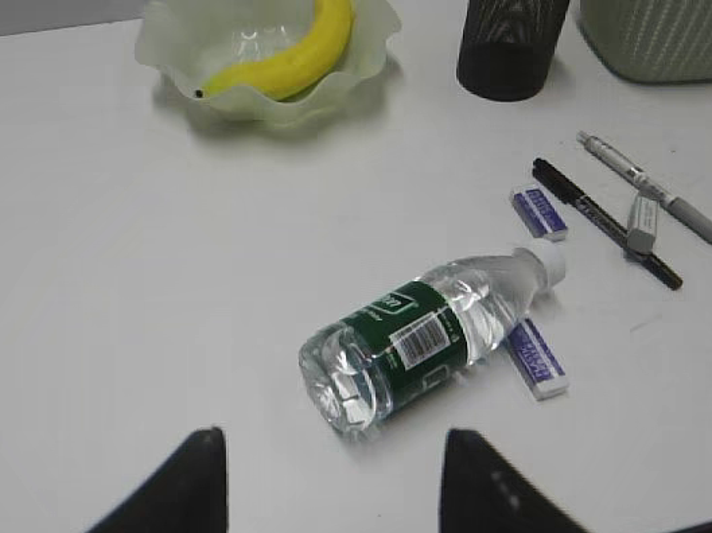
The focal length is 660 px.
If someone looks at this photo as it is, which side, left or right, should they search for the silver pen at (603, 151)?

Right.

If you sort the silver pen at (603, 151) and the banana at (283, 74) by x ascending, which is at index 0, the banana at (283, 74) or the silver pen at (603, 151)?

The banana.

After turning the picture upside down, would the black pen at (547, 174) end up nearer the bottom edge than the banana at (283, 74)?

No.

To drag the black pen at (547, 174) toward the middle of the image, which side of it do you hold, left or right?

Left.

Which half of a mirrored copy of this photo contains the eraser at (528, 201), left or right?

Left.

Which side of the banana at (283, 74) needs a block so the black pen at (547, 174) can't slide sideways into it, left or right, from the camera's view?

Right.

